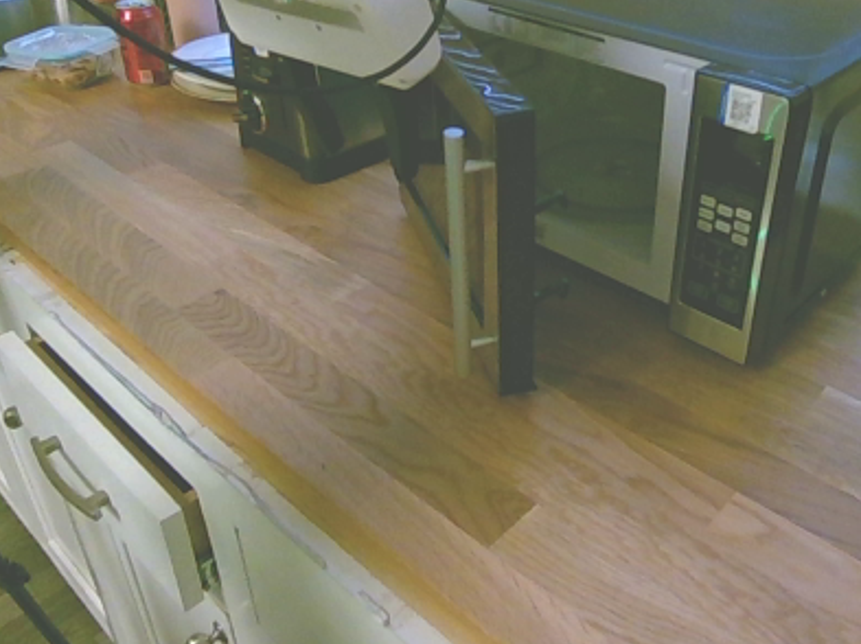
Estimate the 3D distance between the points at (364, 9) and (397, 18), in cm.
2.1
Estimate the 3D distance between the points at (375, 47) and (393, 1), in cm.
3.6
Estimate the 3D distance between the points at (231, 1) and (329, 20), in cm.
11.4
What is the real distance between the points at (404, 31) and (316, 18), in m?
0.08
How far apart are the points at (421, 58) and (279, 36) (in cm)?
13.2
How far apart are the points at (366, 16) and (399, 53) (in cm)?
3.0
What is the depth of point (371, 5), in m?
0.52
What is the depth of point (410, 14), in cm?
54.0
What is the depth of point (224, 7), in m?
0.65
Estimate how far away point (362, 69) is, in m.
0.58
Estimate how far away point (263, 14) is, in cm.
61.7
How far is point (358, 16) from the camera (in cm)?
54.9
